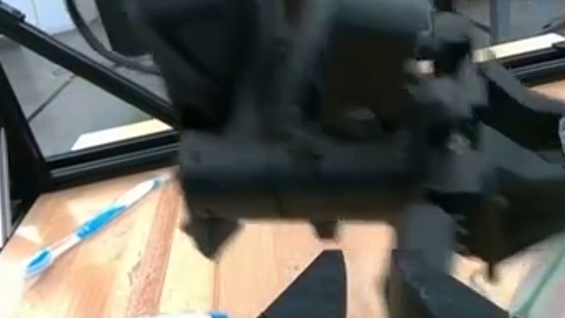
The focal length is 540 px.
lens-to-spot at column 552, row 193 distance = 0.178 metres
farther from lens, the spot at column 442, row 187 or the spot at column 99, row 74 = the spot at column 99, row 74
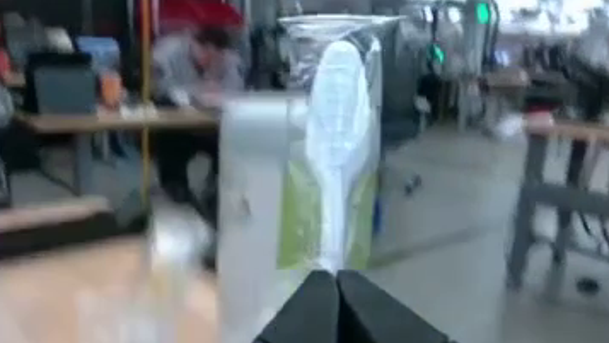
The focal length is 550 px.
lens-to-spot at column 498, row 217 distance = 3.936 metres
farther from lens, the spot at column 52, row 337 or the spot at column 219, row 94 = the spot at column 219, row 94
